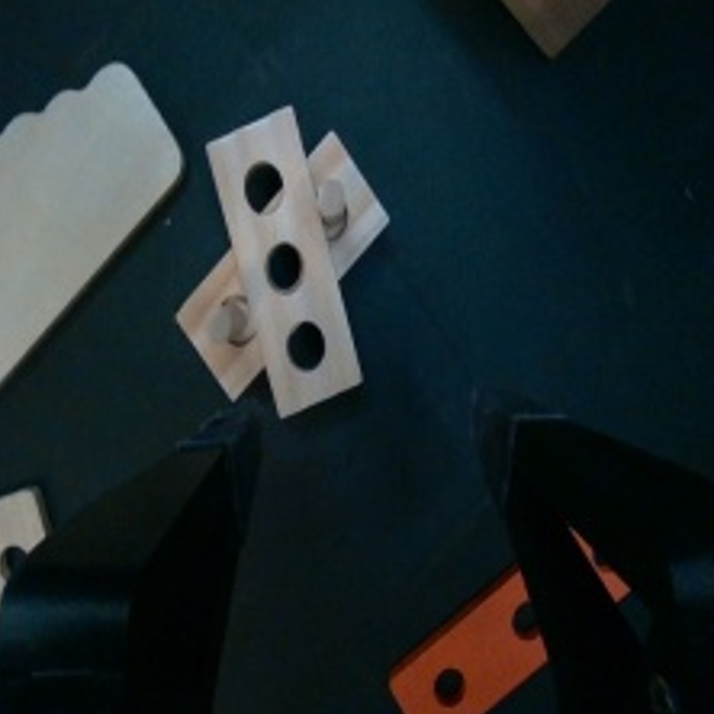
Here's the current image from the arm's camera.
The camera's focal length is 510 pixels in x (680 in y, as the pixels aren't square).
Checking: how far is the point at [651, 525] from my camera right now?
3.0 inches
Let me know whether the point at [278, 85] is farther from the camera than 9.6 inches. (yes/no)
no
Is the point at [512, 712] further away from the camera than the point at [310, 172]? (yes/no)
yes
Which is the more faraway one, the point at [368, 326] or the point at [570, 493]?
the point at [368, 326]
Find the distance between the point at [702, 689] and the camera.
2.6 inches
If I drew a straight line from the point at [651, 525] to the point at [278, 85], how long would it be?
5.8 inches
